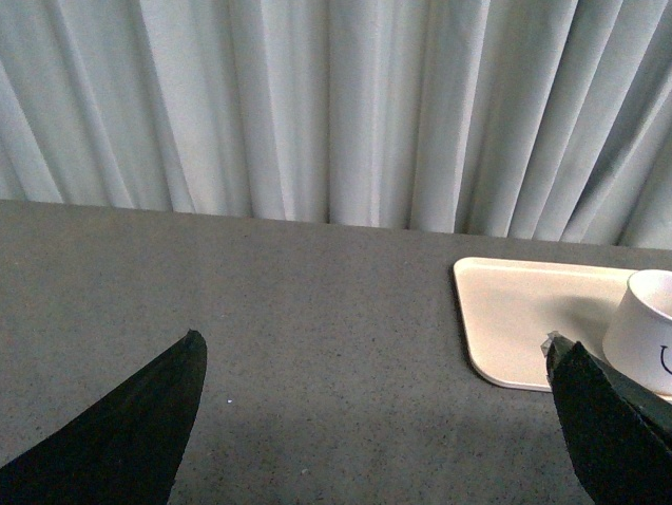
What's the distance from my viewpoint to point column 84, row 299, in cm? Approximately 50.3 cm.
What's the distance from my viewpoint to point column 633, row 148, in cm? Approximately 54.7 cm.
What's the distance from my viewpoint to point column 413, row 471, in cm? Approximately 31.9 cm.
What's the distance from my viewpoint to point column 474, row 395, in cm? Approximately 38.5 cm.
